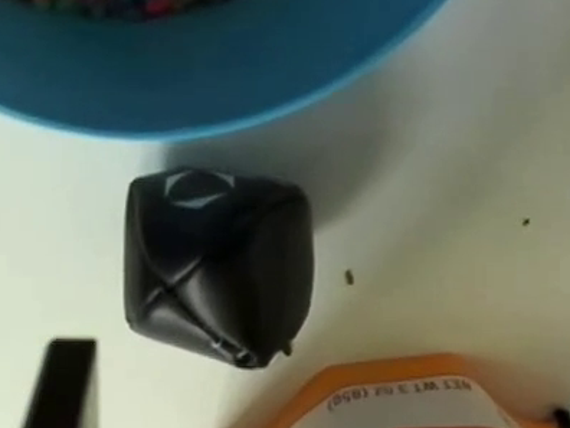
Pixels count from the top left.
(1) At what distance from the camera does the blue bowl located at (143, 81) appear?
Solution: approx. 25.9 cm
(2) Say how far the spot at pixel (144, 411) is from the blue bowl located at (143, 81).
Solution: approx. 13.5 cm
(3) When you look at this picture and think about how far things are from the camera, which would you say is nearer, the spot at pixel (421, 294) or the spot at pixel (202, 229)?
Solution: the spot at pixel (202, 229)
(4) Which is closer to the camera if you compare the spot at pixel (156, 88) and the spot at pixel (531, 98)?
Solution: the spot at pixel (156, 88)
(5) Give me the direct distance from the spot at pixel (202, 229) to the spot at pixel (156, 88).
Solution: approx. 4.1 cm
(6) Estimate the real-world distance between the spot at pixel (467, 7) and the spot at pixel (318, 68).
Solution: approx. 7.6 cm
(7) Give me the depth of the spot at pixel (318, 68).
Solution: approx. 25.0 cm
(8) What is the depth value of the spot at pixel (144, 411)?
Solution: approx. 35.1 cm
